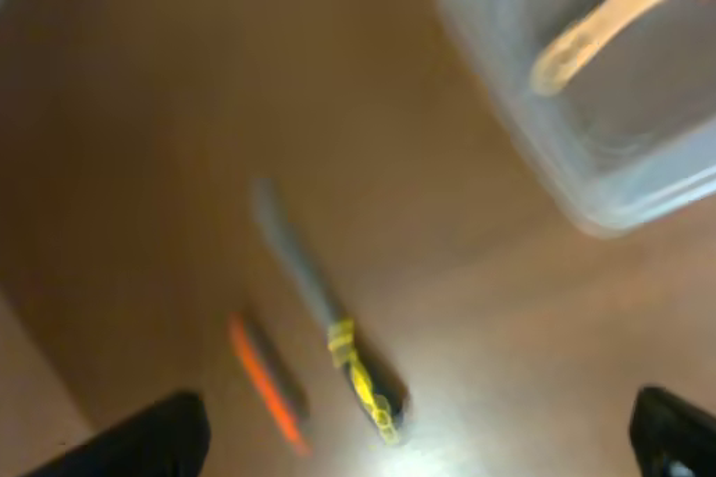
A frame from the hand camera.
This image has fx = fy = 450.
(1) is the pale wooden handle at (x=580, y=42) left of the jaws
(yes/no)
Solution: No
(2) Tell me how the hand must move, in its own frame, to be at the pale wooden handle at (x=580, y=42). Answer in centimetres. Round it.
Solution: Right by 10 centimetres, up by 7 centimetres, forward by 25 centimetres
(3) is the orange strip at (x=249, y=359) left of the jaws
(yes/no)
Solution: Yes
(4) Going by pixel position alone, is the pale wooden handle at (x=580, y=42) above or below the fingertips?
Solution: Above
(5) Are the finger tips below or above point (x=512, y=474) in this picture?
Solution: Above
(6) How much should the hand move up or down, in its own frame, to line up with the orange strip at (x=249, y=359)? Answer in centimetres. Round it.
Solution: Down by 22 centimetres
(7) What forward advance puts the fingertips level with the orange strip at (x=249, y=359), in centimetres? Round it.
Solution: 28 centimetres
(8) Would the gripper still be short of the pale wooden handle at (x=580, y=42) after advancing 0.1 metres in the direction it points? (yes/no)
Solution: Yes
